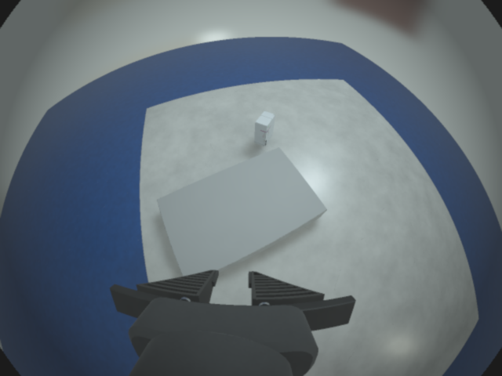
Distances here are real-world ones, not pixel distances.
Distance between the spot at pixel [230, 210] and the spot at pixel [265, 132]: 173 millimeters
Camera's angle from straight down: 30 deg
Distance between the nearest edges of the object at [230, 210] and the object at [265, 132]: 39 millimeters
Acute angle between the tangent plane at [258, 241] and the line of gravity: 90 deg
